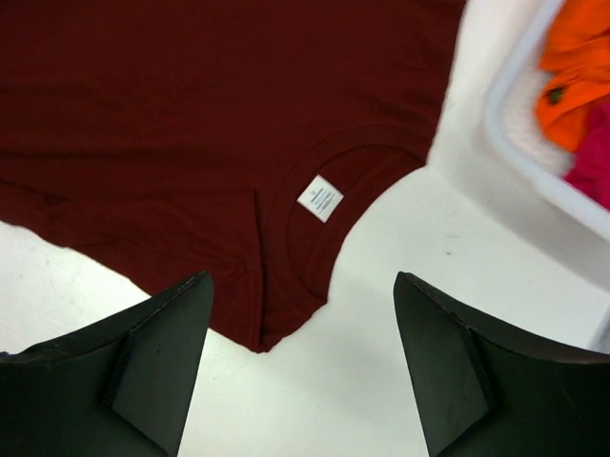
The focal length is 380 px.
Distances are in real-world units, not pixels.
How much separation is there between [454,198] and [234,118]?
22.2cm

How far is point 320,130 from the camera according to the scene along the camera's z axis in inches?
13.91

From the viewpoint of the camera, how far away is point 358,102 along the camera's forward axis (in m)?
0.354

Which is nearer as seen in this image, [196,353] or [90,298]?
[196,353]

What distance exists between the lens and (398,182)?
359 millimetres

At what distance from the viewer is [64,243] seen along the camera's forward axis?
1.121 ft

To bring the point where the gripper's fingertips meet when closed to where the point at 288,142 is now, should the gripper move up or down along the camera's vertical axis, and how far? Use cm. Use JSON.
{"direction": "up", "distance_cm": 10.0}

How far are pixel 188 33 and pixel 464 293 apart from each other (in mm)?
359

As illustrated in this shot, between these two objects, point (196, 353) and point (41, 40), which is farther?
point (41, 40)

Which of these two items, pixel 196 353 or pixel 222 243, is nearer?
pixel 196 353

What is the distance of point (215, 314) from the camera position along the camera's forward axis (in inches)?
13.73

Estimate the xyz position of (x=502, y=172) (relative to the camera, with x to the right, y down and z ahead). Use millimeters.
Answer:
(196, -53, 363)

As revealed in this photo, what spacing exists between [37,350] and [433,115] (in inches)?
14.20

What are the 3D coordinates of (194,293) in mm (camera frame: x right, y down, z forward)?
(-36, 22, 125)

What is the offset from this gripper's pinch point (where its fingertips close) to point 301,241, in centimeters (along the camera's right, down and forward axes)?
(0.0, -0.7, 20.5)

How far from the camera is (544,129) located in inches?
13.61

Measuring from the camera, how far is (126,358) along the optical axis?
0.253 ft

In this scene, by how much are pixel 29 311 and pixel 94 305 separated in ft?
0.199

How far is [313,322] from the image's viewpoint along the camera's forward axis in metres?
0.359

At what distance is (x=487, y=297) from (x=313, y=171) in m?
0.211

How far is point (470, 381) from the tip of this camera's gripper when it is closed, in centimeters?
8.0

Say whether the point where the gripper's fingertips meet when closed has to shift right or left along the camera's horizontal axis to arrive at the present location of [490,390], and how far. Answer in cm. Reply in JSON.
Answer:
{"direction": "right", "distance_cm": 3.5}

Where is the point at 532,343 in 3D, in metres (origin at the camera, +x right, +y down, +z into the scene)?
(0.047, 0.024, 0.076)

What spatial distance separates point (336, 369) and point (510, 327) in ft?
0.974

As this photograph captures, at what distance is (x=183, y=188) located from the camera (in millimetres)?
346
